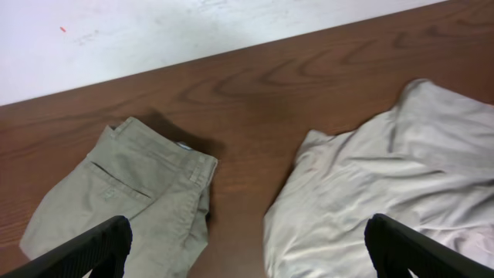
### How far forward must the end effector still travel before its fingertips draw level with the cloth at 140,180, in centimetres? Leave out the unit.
27

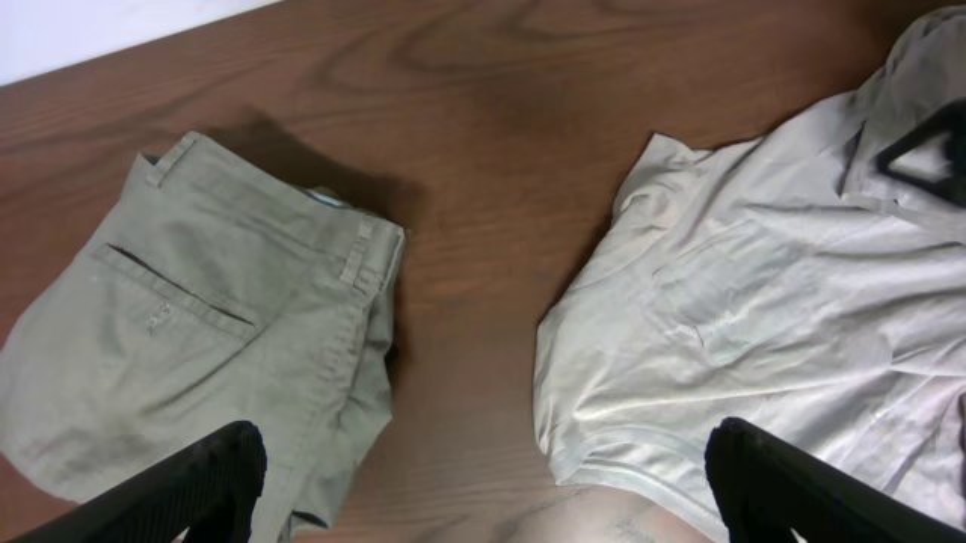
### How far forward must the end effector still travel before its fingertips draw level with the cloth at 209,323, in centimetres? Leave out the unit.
22

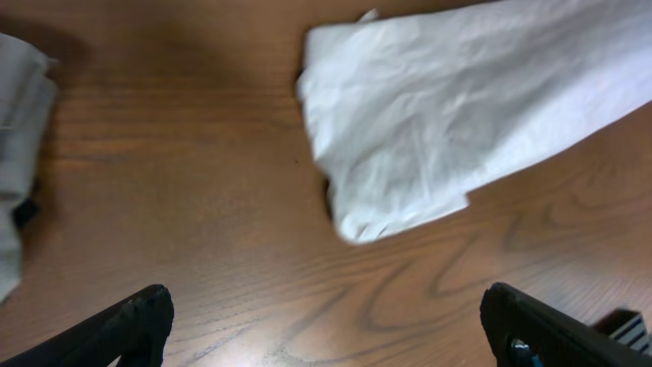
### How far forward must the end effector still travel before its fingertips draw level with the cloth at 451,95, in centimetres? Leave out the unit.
37

